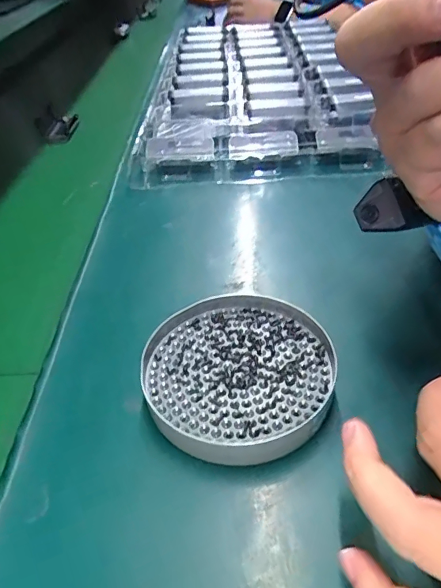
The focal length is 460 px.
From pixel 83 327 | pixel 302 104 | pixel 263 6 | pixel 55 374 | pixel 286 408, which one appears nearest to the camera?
pixel 286 408

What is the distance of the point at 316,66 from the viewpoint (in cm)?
60.5

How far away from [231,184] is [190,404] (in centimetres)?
28.6

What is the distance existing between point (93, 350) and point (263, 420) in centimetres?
14.2

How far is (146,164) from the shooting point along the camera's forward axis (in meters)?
0.50

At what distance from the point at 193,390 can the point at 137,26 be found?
1197 mm

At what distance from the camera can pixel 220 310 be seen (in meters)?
0.32

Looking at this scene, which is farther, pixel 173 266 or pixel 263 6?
pixel 263 6

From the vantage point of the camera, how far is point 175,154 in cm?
50.5

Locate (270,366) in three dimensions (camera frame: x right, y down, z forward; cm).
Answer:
(3.0, 4.4, 28.0)

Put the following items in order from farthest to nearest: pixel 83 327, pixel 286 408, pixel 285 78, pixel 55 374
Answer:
pixel 285 78 → pixel 83 327 → pixel 55 374 → pixel 286 408

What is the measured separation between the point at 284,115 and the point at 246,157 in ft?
0.21

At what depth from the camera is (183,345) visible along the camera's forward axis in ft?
0.98

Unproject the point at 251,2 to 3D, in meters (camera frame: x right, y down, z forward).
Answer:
(0.069, -0.658, 1.034)

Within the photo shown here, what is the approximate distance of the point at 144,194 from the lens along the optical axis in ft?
1.59

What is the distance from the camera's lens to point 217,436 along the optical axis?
247 mm

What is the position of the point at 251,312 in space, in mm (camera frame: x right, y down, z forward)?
(22, 13, 317)

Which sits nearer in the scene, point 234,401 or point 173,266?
point 234,401

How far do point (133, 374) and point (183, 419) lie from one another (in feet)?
0.28

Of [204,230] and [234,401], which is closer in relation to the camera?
[234,401]

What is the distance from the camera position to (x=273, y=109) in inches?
20.05

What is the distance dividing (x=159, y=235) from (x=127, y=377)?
0.544ft

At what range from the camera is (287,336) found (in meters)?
0.30
